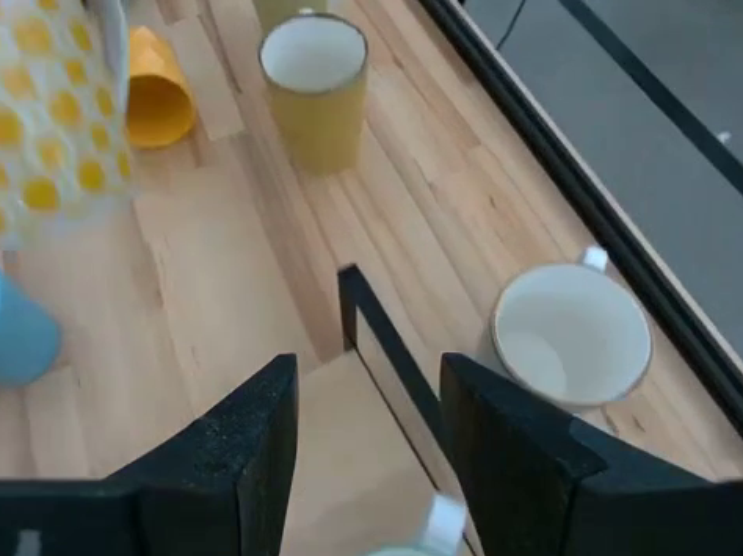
In a camera coordinate system whose z axis points into the scene, would the yellow mug near column 162, row 107 sit at a higher z than the handle near column 593, row 259?
yes

Which half of the photo could be discarded by mistake without losing the handle near column 593, row 259, left or right?
left

Would the yellow mug near column 162, row 107 mostly fit inside a crop of the image's right half?
no

Suppose the handle near column 593, row 259 is to be moved into the yellow mug near column 162, row 107's column of the photo. Is the needed shift toward the left?
yes

With pixel columns counted from the left edge, is the centre column minus the cream mug near column 569, row 323's column negative or positive?
negative

